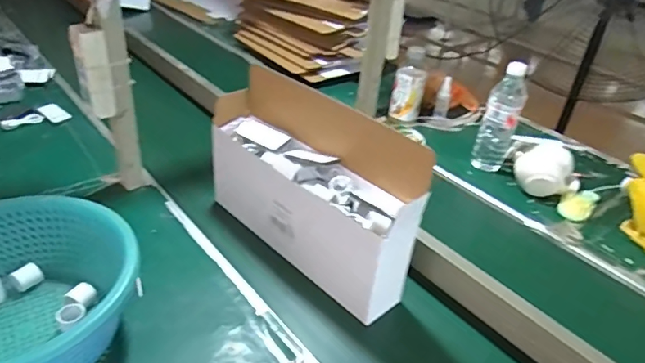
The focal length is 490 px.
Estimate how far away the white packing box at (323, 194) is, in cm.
72.8
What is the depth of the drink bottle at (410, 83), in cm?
115.3
